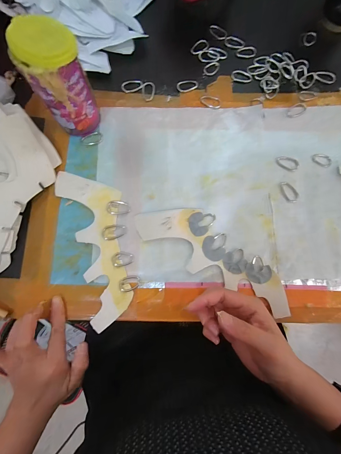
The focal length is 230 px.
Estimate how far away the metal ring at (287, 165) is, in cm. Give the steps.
Opposite edges: (275, 160), (298, 166)
True span ~ 3.7 cm
Apparent span = sqrt((298 - 275)**2 + (166 - 160)**2) = 24 px
Distance = focal length * true span / apparent span = 230 * 3.7 / 24 = 35.5 cm
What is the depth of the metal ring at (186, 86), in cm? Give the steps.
Opposite edges: (176, 88), (198, 83)
True span ~ 3.7 cm
Apparent span = sqrt((198 - 176)**2 + (88 - 83)**2) = 23 px
Distance = focal length * true span / apparent span = 230 * 3.7 / 23 = 37.0 cm
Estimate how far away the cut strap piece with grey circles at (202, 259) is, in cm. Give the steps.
Opposite edges: (141, 213), (290, 316)
True span ~ 25.0 cm
Apparent span = sqrt((290 - 141)**2 + (316 - 213)**2) = 181 px
Distance = focal length * true span / apparent span = 230 * 25.0 / 181 = 31.8 cm
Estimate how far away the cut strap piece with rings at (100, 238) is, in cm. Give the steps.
Opposite edges: (62, 171), (105, 328)
True span ~ 23.1 cm
Apparent span = sqrt((105 - 62)**2 + (328 - 171)**2) = 163 px
Distance = focal length * true span / apparent span = 230 * 23.1 / 163 = 32.6 cm
